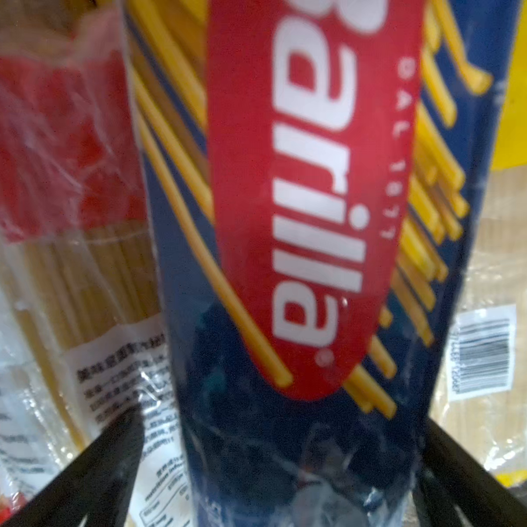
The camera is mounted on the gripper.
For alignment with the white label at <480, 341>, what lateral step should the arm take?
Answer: right 7.9 cm
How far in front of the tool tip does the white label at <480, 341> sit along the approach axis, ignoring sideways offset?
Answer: approx. 2.3 cm
